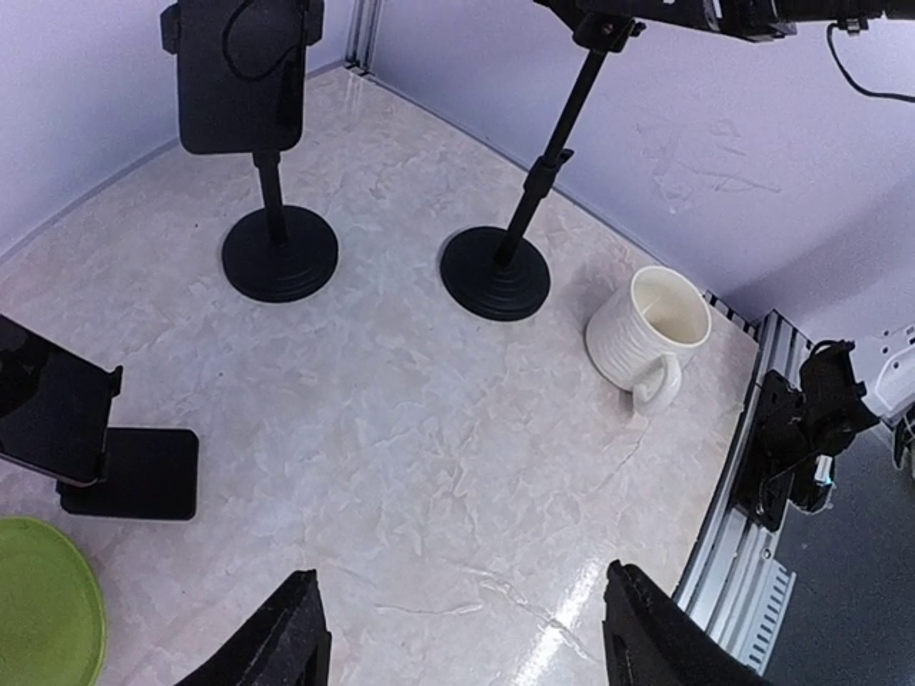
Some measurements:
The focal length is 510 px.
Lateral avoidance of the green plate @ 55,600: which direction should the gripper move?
right

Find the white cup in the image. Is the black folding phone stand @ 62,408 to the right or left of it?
left

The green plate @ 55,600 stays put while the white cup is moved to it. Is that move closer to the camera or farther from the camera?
closer

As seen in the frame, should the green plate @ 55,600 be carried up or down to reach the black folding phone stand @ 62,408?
up

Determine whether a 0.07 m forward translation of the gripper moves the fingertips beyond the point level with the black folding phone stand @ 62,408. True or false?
False

